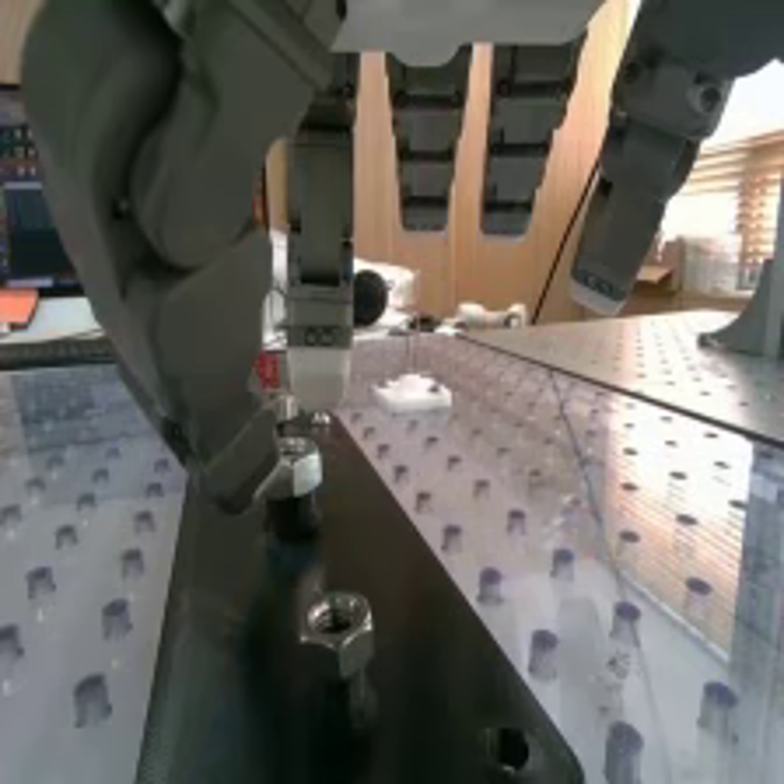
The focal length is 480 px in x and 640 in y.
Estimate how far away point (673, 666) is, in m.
0.105
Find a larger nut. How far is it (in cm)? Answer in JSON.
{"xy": [337, 628], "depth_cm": 9.0}
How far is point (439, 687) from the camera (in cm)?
9.2
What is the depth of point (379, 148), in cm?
270.3
